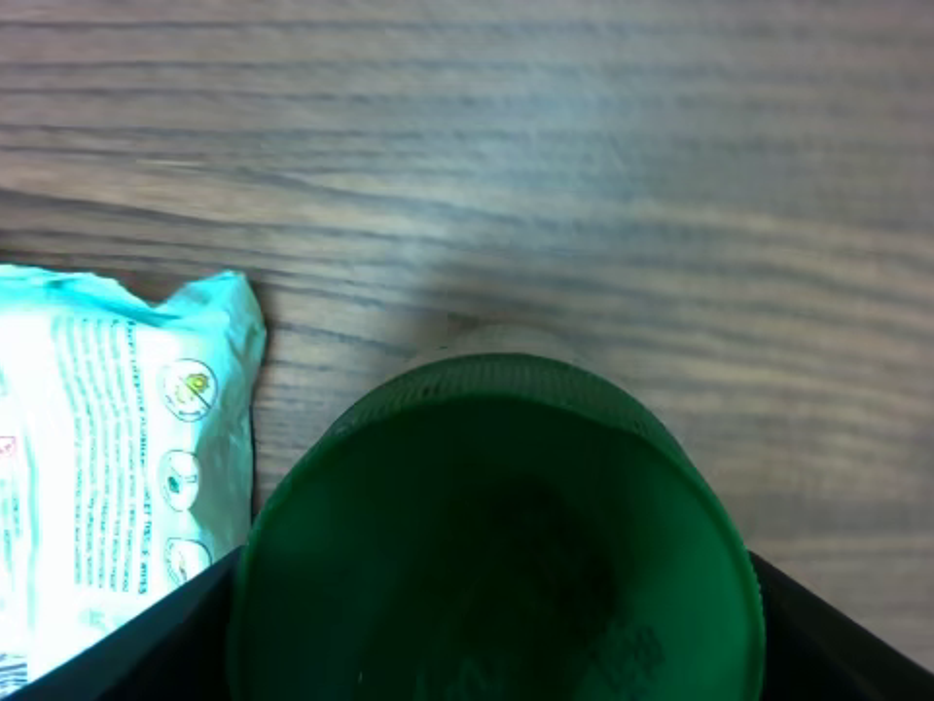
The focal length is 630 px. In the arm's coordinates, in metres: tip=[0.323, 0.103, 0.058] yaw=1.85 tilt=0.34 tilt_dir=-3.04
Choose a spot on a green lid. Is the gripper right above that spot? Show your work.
Green lid: at (493, 526)
Going straight down, the gripper lands at: (502, 580)
Gap right in the picture ~ -0.002 m
Gap up in the picture ~ 0.016 m
Picture right, in the arm's axes = (cos(yaw), sin(yaw)) = (cos(1.85), sin(1.85)) = (-0.276, 0.961)
Picture up, in the arm's axes = (-sin(yaw), cos(yaw)) = (-0.961, -0.276)
Move = gap right * picture right + gap up * picture up = -0.002 * (-0.276, 0.961) + 0.016 * (-0.961, -0.276) = (-0.015, -0.006) m
Goal = tip + move = (0.323, 0.103) + (-0.015, -0.006) = (0.308, 0.097) m
Distance to move = sqrt((-0.015)**2 + (-0.006)**2) = 0.016 m
Lined up (within 0.02 m)? 0.016 < 0.02, so yes
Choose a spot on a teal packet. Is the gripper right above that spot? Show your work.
Teal packet: at (63, 485)
Going straight down, the gripper lands at: (502, 580)
Gap right in the picture ~ -0.091 m
Gap up in the picture ~ 0.000 m
Picture right, in the arm's axes = (cos(yaw), sin(yaw)) = (cos(1.85), sin(1.85)) = (-0.276, 0.961)
Picture up, in the arm's axes = (-sin(yaw), cos(yaw)) = (-0.961, -0.276)
Move = gap right * picture right + gap up * picture up = -0.091 * (-0.276, 0.961) + 0.000 * (-0.961, -0.276) = (0.025, -0.087) m
Goal = tip + move = (0.323, 0.103) + (0.025, -0.087) = (0.348, 0.016) m
Distance to move = sqrt(0.025**2 + (-0.087)**2) = 0.091 m
Lined up (within 0.02 m)? 0.091 >= 0.02, so no
